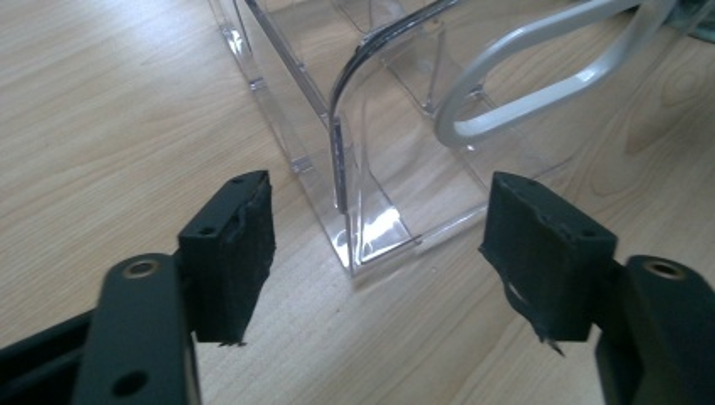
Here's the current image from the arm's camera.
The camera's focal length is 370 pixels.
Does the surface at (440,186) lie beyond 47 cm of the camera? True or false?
False
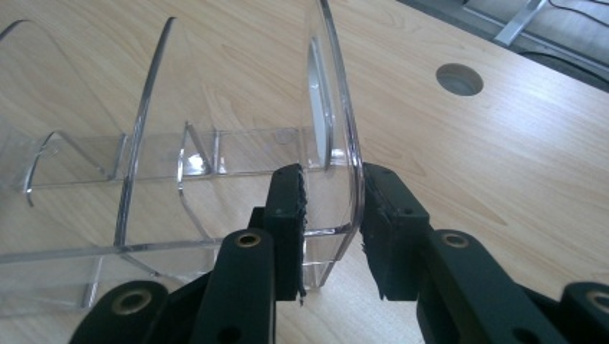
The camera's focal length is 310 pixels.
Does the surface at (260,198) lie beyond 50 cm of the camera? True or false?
False
